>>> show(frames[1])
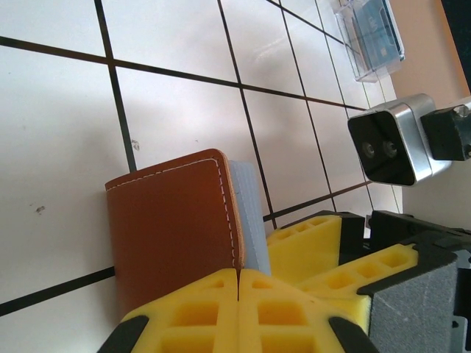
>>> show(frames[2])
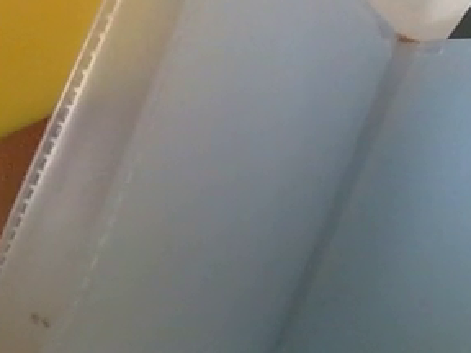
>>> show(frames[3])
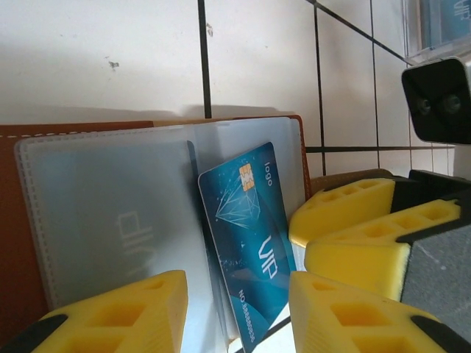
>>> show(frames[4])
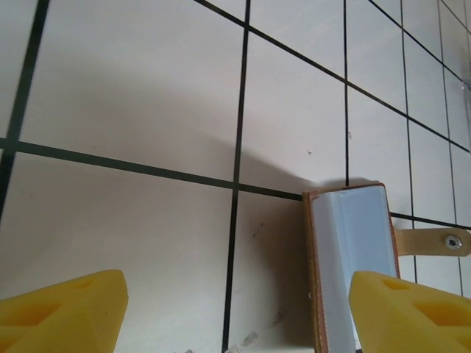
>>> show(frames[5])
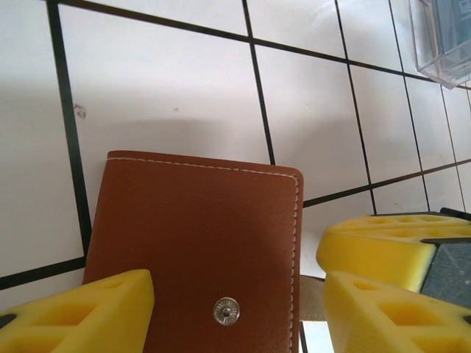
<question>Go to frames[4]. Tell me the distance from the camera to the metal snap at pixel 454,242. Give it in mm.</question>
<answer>215 millimetres from the camera.</answer>
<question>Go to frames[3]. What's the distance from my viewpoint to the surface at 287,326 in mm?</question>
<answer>Estimated at 171 millimetres.</answer>
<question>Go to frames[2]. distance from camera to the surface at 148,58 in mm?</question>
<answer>Roughly 68 millimetres from the viewpoint.</answer>
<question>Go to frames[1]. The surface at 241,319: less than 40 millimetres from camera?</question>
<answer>no</answer>
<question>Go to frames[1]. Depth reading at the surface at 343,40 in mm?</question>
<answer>Maybe 416 millimetres.</answer>
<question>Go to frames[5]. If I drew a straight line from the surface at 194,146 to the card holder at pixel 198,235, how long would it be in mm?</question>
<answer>Straight line: 53 millimetres.</answer>
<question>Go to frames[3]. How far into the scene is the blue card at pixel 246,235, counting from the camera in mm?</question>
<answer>About 128 millimetres from the camera.</answer>
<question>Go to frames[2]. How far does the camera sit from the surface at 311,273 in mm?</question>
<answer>It's about 104 millimetres away.</answer>
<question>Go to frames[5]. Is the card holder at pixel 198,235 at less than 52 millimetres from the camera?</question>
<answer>no</answer>
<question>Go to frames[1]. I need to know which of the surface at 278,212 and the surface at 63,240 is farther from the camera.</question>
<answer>The surface at 278,212.</answer>
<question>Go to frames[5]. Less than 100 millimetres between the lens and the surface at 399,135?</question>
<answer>no</answer>
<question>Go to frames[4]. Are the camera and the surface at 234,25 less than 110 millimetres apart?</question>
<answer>no</answer>
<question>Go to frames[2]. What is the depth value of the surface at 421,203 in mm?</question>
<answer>Approximately 101 millimetres.</answer>
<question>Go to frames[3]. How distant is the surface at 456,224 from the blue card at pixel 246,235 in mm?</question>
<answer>I get 79 millimetres.</answer>
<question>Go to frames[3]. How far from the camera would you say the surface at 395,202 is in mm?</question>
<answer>That's 158 millimetres.</answer>
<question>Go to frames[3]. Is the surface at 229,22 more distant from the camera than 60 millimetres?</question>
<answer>yes</answer>
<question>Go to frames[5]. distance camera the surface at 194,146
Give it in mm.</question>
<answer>137 millimetres from the camera.</answer>
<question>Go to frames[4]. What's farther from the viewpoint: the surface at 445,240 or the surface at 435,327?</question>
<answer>It would be the surface at 445,240.</answer>
